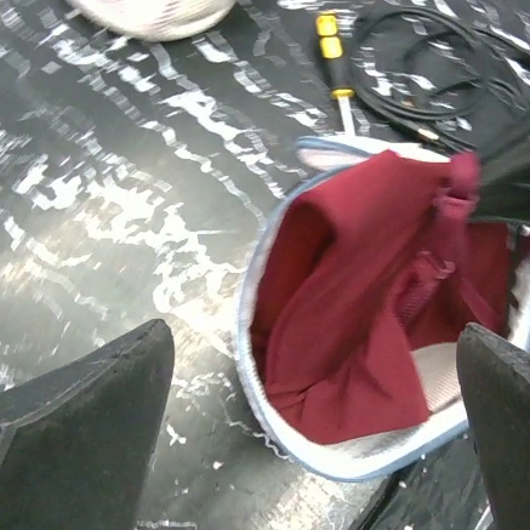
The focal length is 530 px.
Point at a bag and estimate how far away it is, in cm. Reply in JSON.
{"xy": [386, 272], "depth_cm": 22.8}
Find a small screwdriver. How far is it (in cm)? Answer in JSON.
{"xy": [332, 51], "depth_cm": 46.8}
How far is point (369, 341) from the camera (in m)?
0.241
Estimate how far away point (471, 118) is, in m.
0.504
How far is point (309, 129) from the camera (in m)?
0.459
